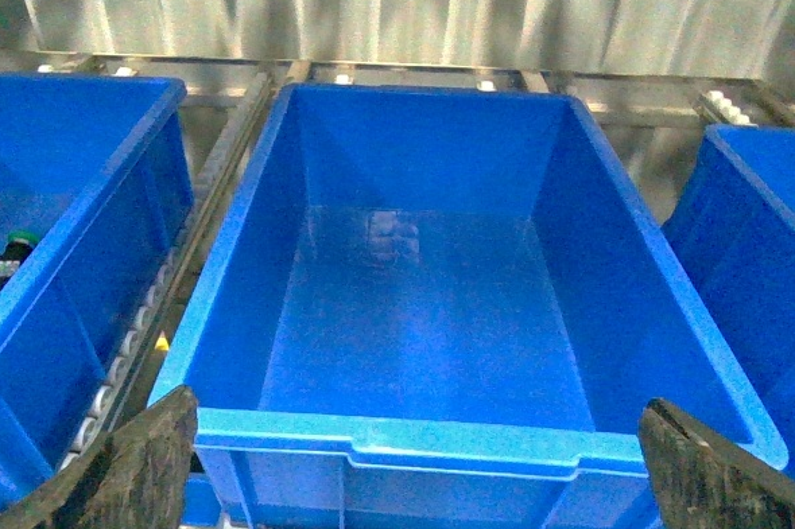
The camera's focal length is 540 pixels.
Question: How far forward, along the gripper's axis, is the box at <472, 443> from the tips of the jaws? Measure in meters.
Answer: 0.131

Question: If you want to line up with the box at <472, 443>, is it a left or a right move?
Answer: right

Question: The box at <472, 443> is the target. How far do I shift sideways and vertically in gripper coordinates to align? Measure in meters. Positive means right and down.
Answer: (0.050, 0.147)

